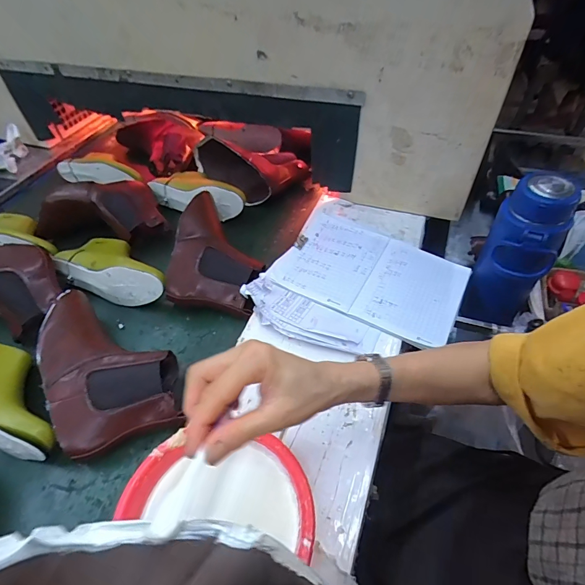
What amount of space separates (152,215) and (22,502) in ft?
1.718

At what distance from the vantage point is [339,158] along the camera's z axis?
73.0 centimetres

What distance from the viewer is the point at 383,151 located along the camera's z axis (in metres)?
0.684

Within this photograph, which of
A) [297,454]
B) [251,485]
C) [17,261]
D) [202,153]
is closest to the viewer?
[251,485]

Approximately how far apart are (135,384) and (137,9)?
0.699 metres

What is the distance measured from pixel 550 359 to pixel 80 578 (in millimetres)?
375

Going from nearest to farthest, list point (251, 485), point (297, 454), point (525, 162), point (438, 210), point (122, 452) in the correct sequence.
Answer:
point (251, 485) < point (297, 454) < point (122, 452) < point (438, 210) < point (525, 162)

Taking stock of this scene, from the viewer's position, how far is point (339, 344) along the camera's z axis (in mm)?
548

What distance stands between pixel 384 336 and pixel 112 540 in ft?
1.427

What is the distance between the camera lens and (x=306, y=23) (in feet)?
1.949

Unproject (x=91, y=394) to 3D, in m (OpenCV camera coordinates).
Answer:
(-0.267, 0.136, 0.481)

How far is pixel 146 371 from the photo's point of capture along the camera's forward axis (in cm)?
50.2

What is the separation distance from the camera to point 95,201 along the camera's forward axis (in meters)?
0.733

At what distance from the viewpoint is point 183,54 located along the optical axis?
28.94 inches

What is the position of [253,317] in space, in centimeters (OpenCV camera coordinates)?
(-6.4, 4.1, 59.1)

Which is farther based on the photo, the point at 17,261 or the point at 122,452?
the point at 17,261

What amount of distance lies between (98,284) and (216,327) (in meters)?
0.237

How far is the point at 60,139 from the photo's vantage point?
3.410 feet

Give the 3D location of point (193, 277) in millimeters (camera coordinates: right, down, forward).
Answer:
(-169, -26, 622)

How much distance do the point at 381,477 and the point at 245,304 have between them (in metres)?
0.334

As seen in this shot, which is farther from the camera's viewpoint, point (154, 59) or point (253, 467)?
point (154, 59)

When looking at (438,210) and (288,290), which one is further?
(438,210)

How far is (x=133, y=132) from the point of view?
1016mm
